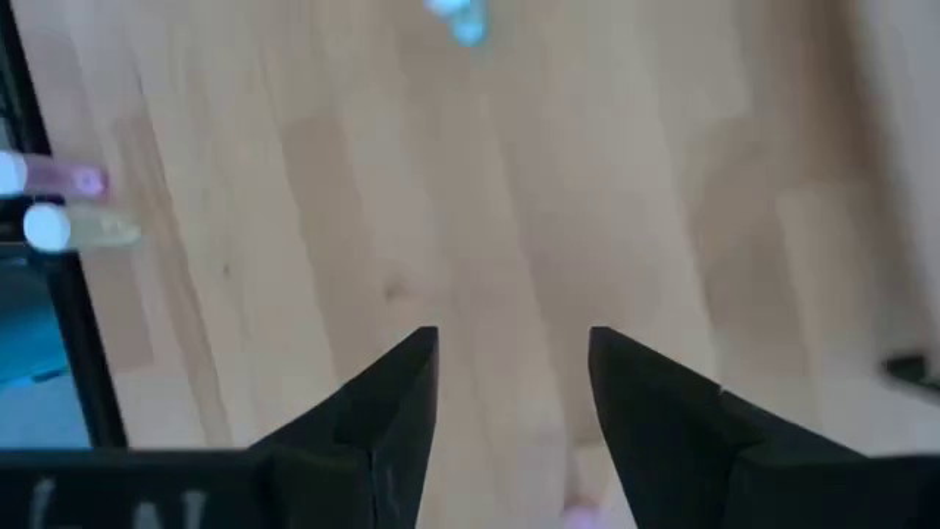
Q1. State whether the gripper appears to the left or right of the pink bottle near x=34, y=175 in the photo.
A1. right

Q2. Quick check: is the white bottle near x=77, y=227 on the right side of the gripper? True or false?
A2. false

